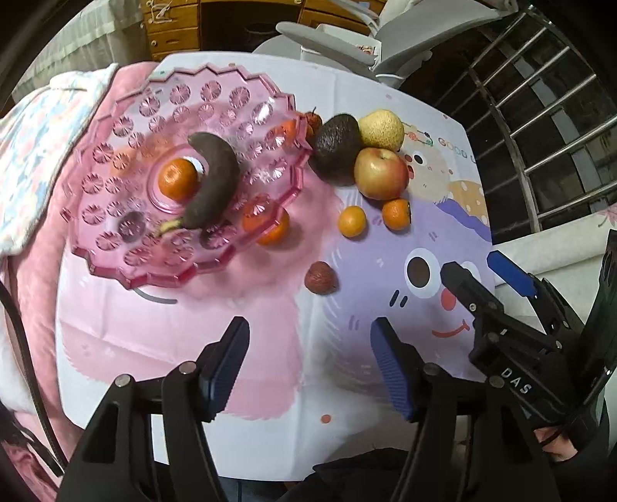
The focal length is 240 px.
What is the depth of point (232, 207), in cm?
22.5
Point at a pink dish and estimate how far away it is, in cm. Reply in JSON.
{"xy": [115, 216], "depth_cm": 19.3}
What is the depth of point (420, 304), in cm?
27.9
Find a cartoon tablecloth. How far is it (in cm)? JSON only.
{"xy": [270, 348], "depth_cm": 23.2}
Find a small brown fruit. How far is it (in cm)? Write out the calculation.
Pixel: (321, 278)
Edge pixels: (311, 292), (332, 268)
Span in the image = sqrt((332 - 311)^2 + (292 - 268)^2) = 32 px
Actual span ≈ 3.2 cm
Depth = focal length * actual span / span in the image = 240 * 3.2 / 32 = 24.0 cm
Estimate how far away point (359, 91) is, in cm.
33.8
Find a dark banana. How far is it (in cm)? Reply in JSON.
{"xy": [214, 182], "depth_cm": 21.1}
